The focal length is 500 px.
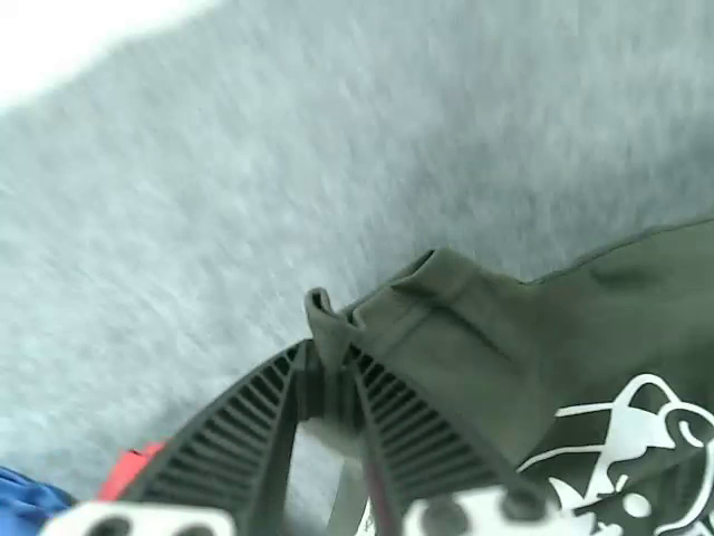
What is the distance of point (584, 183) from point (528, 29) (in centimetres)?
10.2

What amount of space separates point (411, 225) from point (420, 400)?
0.699 ft

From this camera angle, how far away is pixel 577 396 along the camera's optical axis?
8.96 inches

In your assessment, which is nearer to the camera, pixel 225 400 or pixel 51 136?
pixel 225 400

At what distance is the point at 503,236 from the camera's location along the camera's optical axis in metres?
0.298

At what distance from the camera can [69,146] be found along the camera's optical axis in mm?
362

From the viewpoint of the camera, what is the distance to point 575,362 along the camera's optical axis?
22.7 cm

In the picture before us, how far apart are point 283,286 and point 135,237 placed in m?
0.112

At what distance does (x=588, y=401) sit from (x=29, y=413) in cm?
34.6

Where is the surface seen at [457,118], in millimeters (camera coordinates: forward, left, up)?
(312, -63, 93)

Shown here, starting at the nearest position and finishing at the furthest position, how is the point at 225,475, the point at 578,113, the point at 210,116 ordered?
the point at 225,475 < the point at 578,113 < the point at 210,116

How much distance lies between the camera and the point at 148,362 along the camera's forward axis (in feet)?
1.078

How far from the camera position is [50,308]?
0.348 metres

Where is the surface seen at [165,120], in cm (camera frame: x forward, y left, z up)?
(35.0, 13.1, 10.3)

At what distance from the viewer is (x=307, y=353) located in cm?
12.7

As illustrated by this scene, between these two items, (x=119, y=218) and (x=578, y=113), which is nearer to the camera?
(x=578, y=113)

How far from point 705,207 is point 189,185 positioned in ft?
1.027

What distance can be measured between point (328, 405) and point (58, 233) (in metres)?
0.311

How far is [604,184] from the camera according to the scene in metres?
0.291

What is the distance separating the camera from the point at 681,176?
0.932ft

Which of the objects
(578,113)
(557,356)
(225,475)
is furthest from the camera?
(578,113)

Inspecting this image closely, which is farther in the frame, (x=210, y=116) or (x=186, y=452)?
(x=210, y=116)

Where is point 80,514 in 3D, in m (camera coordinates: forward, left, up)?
(0.070, 0.038, -0.034)
